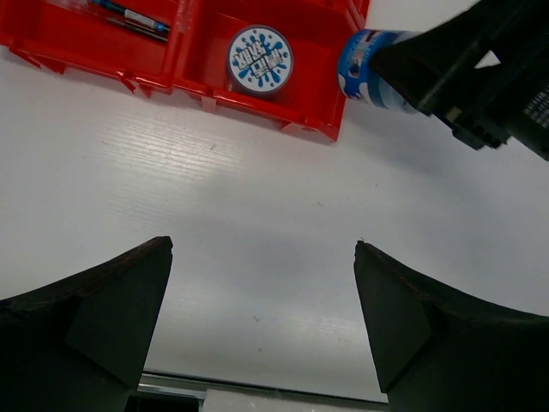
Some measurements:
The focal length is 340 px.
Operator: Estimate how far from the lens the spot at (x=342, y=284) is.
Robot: Roughly 428 millimetres
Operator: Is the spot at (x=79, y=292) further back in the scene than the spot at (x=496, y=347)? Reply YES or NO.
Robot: YES
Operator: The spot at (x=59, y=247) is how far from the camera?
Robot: Roughly 366 millimetres
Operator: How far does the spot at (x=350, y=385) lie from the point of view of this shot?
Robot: Roughly 442 millimetres
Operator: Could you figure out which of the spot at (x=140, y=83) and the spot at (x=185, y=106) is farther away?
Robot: The spot at (x=185, y=106)
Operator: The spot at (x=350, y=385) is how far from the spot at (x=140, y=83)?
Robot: Roughly 434 millimetres
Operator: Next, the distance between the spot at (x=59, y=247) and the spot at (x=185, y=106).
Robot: Roughly 208 millimetres
